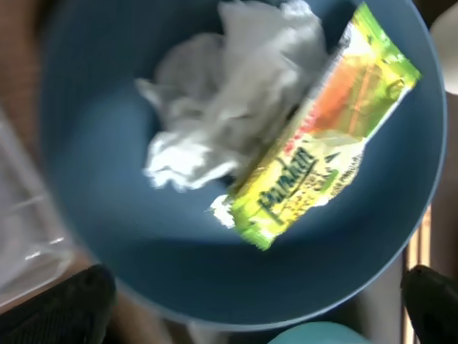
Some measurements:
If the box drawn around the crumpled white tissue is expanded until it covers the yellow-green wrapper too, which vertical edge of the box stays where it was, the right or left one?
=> left
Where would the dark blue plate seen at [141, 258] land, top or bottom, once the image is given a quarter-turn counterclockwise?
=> bottom
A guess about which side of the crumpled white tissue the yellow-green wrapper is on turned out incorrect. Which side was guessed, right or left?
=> left
